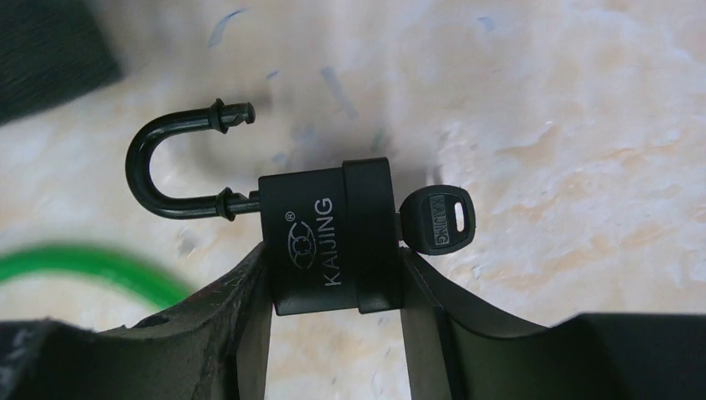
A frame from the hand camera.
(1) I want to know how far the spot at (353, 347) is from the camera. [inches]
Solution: Approximately 7.2 inches
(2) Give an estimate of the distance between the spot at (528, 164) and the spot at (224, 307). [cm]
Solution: Approximately 13.8 centimeters
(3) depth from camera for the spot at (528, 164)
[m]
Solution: Approximately 0.159 meters
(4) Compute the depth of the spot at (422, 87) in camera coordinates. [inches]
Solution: Approximately 6.0 inches
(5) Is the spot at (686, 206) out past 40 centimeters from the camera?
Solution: No
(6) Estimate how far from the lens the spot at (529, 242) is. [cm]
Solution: Approximately 16.7 centimeters
